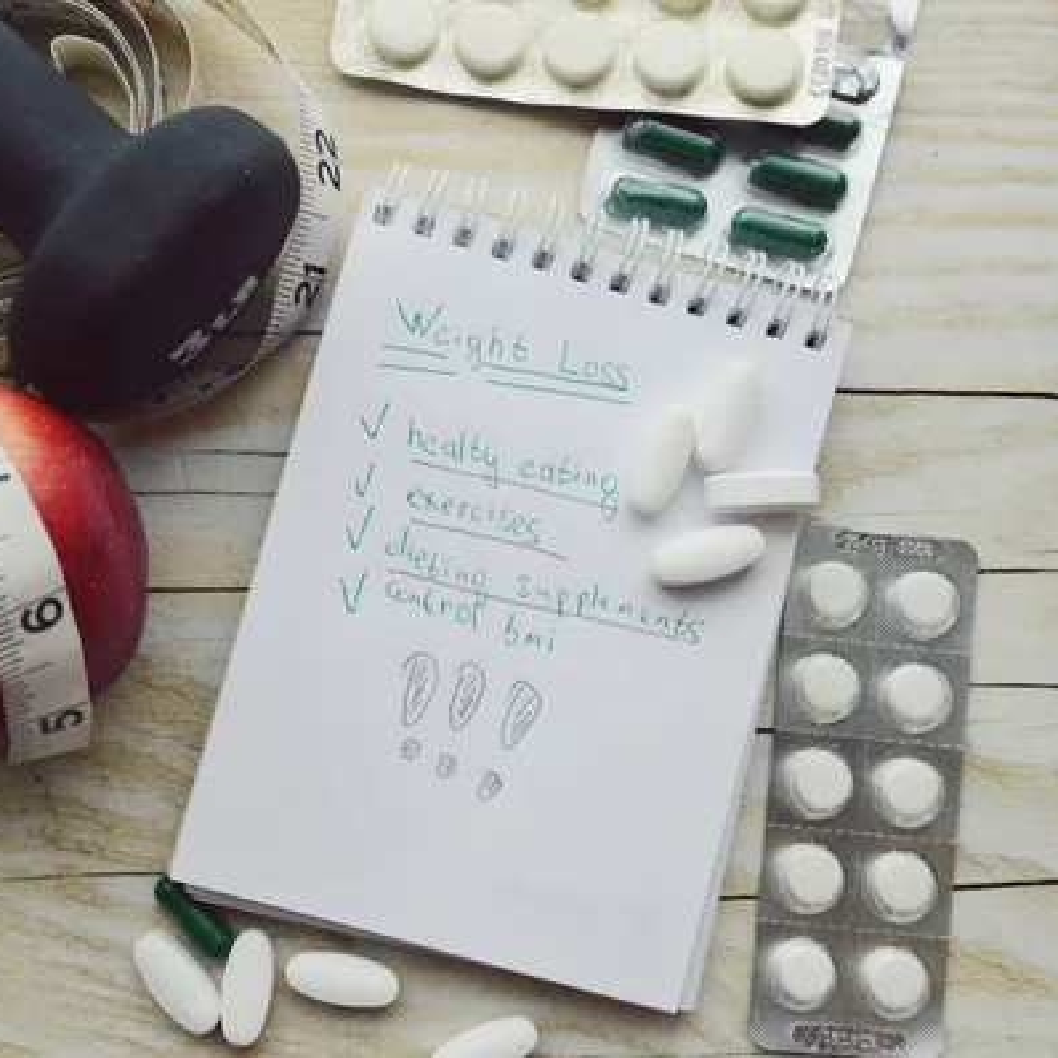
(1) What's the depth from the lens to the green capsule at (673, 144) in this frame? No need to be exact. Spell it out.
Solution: Fifty-one centimetres
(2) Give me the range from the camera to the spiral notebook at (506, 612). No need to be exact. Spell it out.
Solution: Fifty centimetres
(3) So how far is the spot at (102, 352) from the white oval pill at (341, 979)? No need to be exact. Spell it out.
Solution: Fourteen centimetres
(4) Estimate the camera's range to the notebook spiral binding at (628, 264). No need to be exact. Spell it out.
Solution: Fifty-one centimetres
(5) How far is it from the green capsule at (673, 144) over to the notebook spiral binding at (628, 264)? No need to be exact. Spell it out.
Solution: Three centimetres
